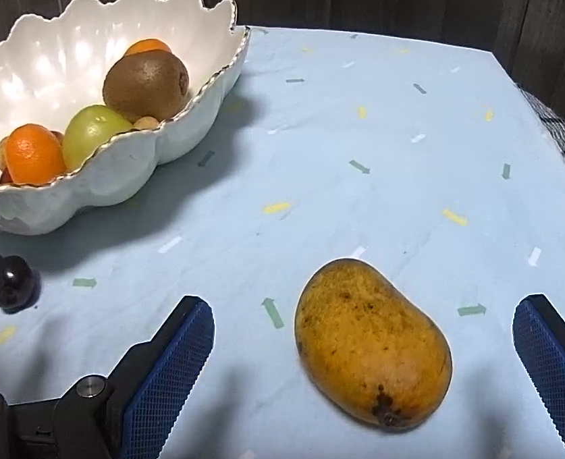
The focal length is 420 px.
<question>Which is farther away in this picture, pixel <173, 357> or pixel <153, 123>?</question>
<answer>Pixel <153, 123>.</answer>
<question>depth of pixel <42, 238>
Measure in mm.</question>
<answer>223 mm.</answer>
<question>Between pixel <534, 53> and pixel <142, 44>, how far is it? Measure in mm.</question>
<answer>376 mm.</answer>
<question>What distance separates pixel <153, 123> from pixel <520, 136>? Measure in mm.</question>
<answer>251 mm.</answer>
<question>Please verify whether the lens is less than 170 mm from pixel <520, 136>. True or false?</question>
<answer>False.</answer>
